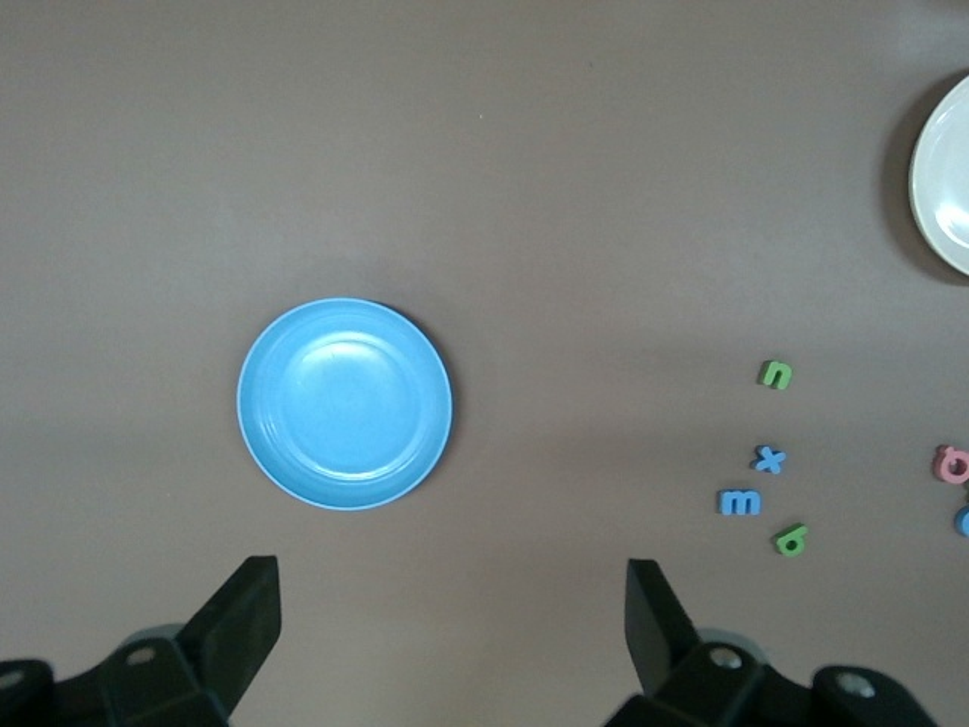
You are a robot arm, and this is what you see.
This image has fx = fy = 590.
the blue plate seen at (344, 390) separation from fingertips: 419 mm
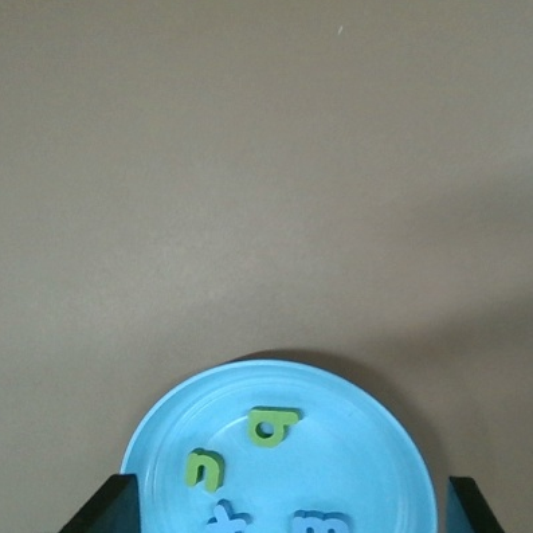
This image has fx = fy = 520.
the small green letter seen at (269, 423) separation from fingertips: 174 mm
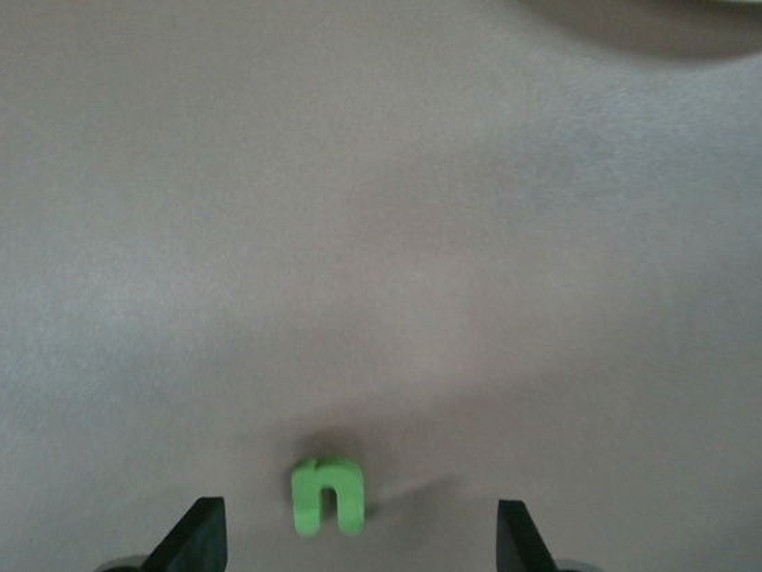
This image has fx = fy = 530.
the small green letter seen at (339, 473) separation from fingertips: 20 mm
